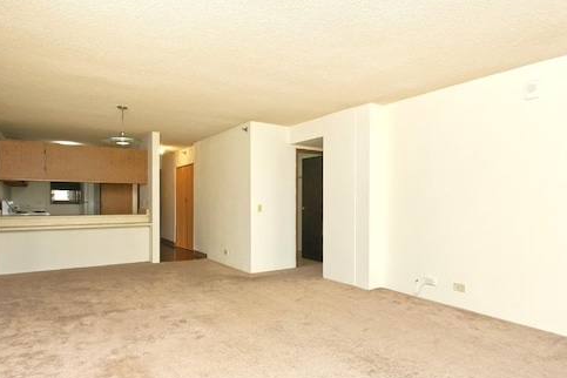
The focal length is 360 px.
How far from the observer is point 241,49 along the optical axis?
2.98 metres

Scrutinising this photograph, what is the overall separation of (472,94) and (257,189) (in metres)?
3.33

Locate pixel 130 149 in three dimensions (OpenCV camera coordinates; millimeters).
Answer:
(-2971, -756, 7134)

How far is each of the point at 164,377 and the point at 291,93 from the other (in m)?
3.11

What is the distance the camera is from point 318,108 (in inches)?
193

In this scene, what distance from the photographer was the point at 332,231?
16.9 ft

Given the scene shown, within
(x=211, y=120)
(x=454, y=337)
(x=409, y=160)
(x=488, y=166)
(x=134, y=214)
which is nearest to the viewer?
(x=454, y=337)

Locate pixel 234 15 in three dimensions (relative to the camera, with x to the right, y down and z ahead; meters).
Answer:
(-0.32, -1.14, 2.44)

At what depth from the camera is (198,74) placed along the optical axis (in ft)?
11.8

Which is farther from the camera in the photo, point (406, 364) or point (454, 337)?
point (454, 337)

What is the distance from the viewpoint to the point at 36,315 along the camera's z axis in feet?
11.9

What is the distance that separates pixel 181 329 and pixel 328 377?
151cm

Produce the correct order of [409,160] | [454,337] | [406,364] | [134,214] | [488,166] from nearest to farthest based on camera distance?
[406,364] < [454,337] < [488,166] < [409,160] < [134,214]

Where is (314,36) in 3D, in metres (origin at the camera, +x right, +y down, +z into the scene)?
(0.23, -1.13, 2.72)

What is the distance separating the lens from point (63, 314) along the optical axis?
3.68 m

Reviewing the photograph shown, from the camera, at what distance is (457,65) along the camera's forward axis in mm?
3262

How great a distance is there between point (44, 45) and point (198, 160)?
468cm

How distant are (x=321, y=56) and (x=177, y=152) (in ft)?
20.8

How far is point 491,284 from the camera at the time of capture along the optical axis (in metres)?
3.48

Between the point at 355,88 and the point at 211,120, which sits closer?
the point at 355,88

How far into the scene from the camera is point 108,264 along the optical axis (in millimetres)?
6557

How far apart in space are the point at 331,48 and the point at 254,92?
4.67 feet
